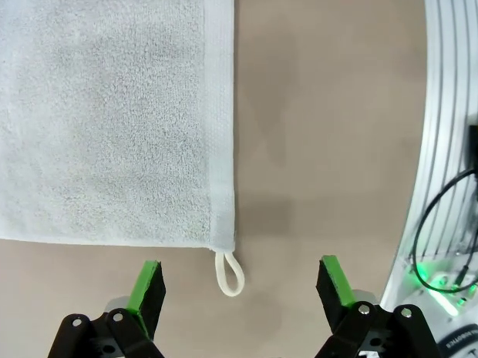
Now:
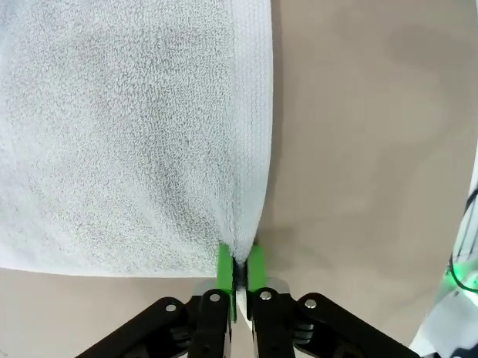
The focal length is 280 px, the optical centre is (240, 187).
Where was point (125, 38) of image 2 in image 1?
[121, 48]
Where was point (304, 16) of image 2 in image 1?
[260, 38]
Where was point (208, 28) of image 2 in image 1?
[185, 45]
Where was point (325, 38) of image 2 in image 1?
[275, 55]
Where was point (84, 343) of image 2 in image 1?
[62, 313]
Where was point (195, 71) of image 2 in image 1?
[172, 78]
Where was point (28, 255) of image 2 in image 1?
[21, 226]
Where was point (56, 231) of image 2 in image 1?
[49, 203]
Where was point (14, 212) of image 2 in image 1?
[13, 186]
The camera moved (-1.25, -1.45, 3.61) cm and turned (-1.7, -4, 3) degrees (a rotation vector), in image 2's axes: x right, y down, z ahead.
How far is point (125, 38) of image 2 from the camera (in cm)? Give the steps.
Same point in image 1: (121, 48)
Lens distortion: too large to triangulate
Depth by eye ≈ 11.5 cm
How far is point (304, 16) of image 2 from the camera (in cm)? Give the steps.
Same point in image 1: (260, 38)
Lens distortion: too large to triangulate
Depth by eye ≈ 11.2 cm
